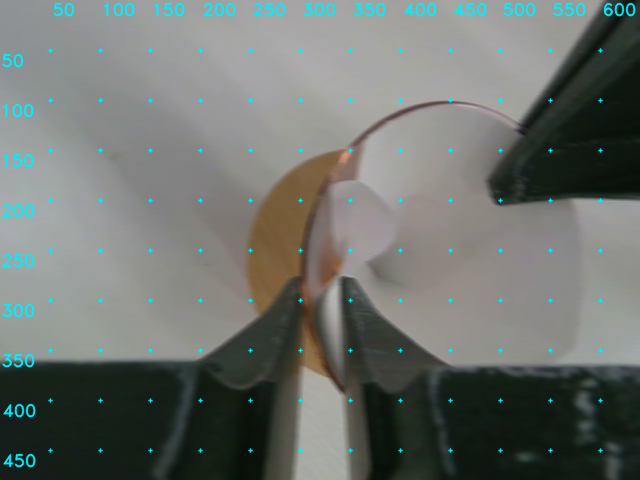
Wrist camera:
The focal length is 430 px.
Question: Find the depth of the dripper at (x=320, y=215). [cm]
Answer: 14.4

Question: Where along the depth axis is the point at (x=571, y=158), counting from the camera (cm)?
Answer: 14.7

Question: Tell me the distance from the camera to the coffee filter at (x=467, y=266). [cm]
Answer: 18.0

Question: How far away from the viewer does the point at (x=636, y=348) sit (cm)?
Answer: 37.6

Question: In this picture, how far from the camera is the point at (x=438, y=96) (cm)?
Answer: 40.0

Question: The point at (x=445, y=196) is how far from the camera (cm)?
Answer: 17.3

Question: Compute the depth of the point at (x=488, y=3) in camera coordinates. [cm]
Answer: 43.4

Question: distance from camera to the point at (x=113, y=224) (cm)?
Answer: 32.6

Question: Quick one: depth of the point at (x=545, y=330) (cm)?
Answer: 16.2

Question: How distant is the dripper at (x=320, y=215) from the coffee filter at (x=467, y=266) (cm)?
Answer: 7.4

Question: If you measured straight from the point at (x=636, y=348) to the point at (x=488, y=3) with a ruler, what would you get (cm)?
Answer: 36.7

